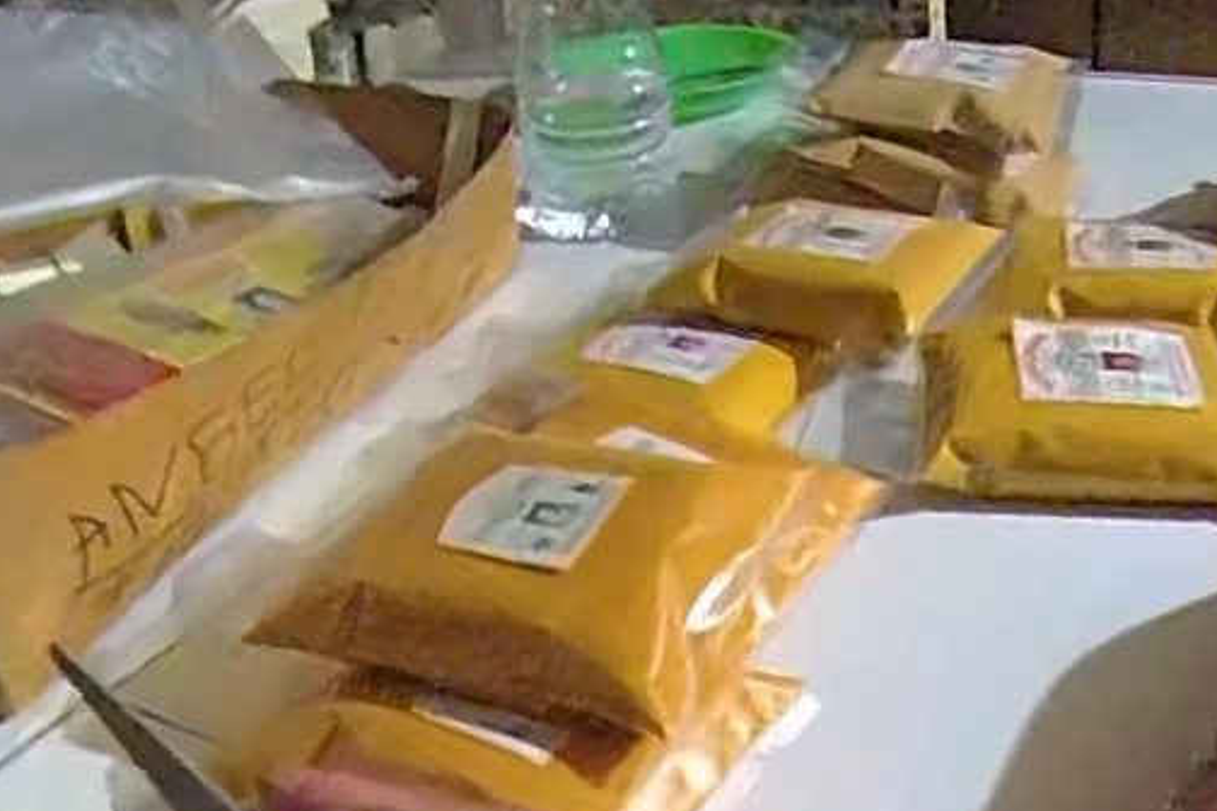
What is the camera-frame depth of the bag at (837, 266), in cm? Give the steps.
Opposite edges: (713, 253), (959, 288)
True size across the view ≈ 10.8 cm
Apparent size = sqrt((959 - 713)^2 + (288 - 253)^2) = 248 px
Focal length ≈ 1350 px
Distance from the camera = focal length * true size / apparent size = 1350 * 10.8 / 248 = 58.8 cm
